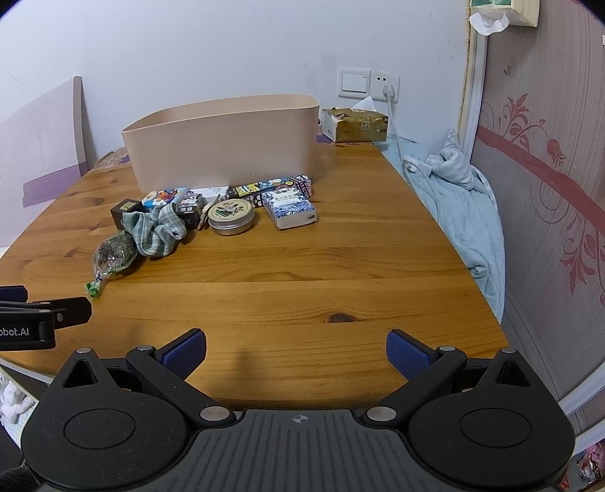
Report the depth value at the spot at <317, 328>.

212 millimeters

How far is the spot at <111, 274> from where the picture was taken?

260 millimeters

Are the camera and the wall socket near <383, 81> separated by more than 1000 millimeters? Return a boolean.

False

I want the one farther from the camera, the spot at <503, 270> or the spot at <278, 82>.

The spot at <278, 82>

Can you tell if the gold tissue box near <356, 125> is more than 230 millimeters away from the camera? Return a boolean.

True

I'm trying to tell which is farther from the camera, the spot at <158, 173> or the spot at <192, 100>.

The spot at <192, 100>

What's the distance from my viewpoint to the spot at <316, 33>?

545 millimeters

